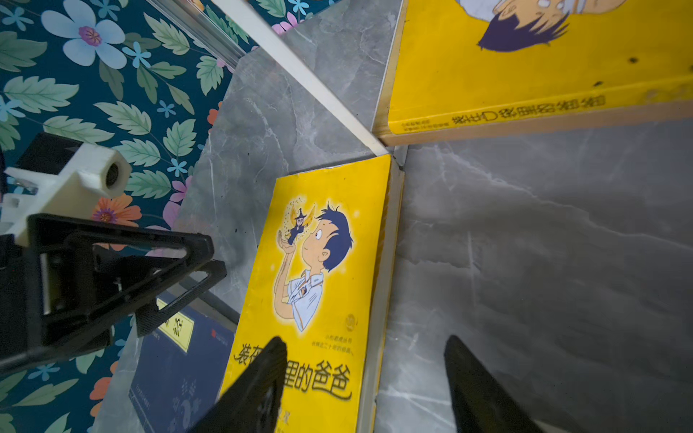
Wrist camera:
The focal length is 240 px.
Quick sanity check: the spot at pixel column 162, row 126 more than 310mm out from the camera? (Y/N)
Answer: Y.
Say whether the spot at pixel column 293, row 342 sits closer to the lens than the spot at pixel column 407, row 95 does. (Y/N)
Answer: N.
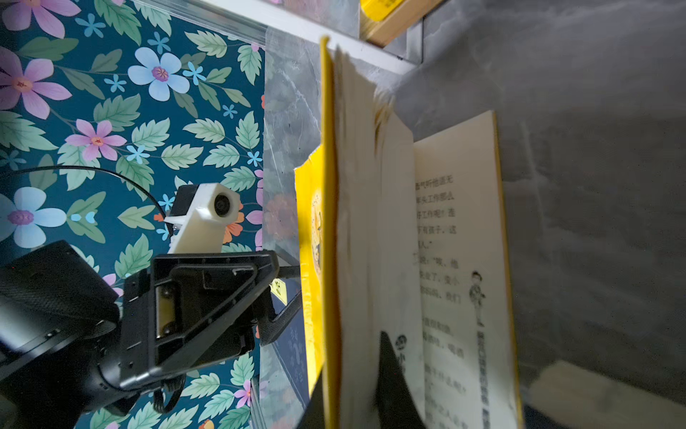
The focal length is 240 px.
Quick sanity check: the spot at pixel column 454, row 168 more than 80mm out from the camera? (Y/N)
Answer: Y.
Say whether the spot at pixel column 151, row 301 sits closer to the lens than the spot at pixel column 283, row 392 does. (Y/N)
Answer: Y.
